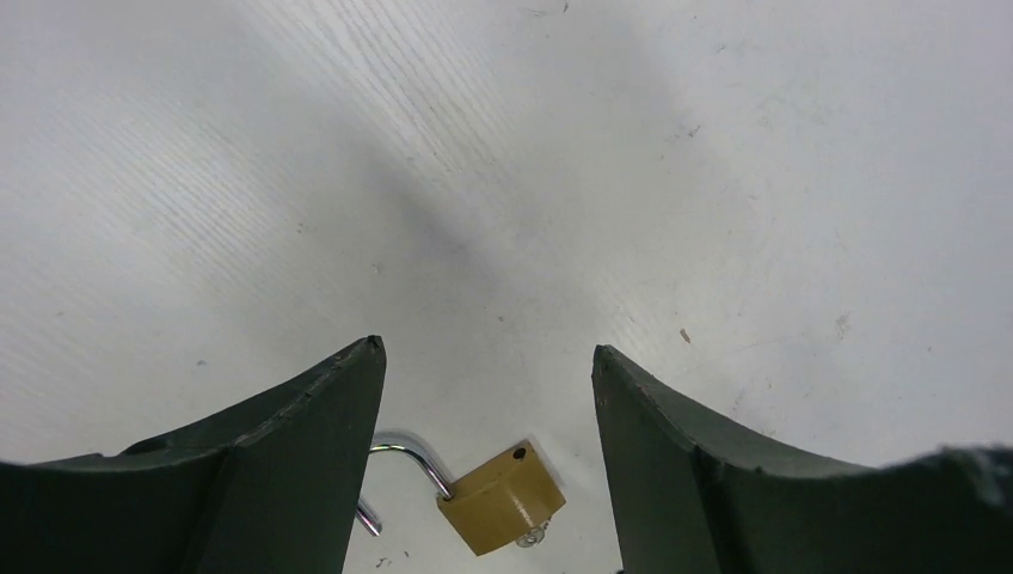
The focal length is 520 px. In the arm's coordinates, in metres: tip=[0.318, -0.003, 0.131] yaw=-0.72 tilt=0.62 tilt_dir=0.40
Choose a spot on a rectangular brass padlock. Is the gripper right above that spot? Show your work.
Rectangular brass padlock: pixel (508, 499)
Where the gripper would land: (422, 248)
Error right in the image ≈ 0.041 m
Error up in the image ≈ -0.154 m
Image right, in the arm's axes = (cos(yaw), sin(yaw)) = (cos(-0.72), sin(-0.72)) = (0.752, -0.659)
Image up, in the arm's axes = (-sin(yaw), cos(yaw)) = (0.659, 0.752)
Move = error right × image right + error up × image up = 0.041 × (0.752, -0.659) + (-0.154) × (0.659, 0.752) = (-0.071, -0.143) m
New position = tip + move = (0.318, -0.003) + (-0.071, -0.143) = (0.247, -0.146) m
Distance to move = √((-0.071)² + (-0.143)²) = 0.160 m
Lined up (within 0.02 m)? 0.160 ≥ 0.02, so no
